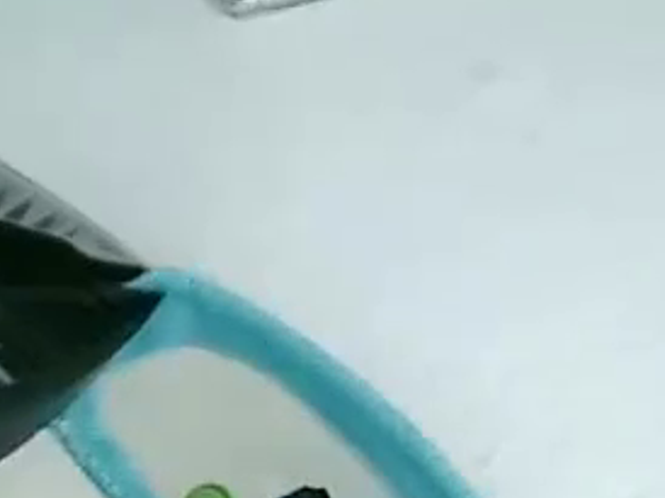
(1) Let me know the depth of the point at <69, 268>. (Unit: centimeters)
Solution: 18.8 centimeters
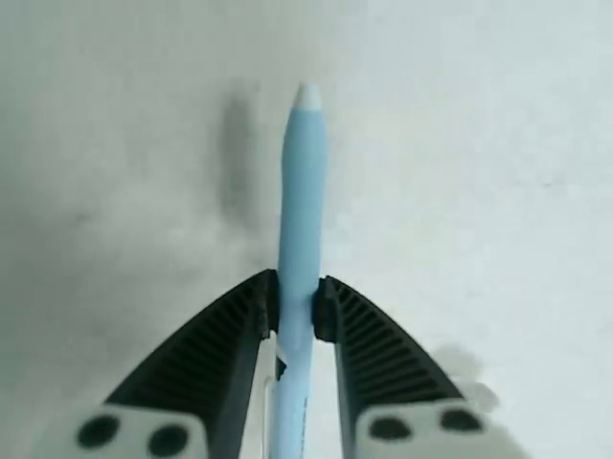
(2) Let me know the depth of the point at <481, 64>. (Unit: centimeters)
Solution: 14.4 centimeters
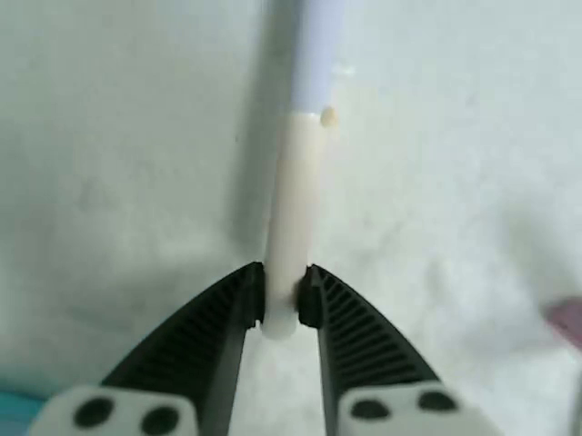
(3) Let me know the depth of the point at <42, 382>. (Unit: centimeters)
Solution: 18.9 centimeters
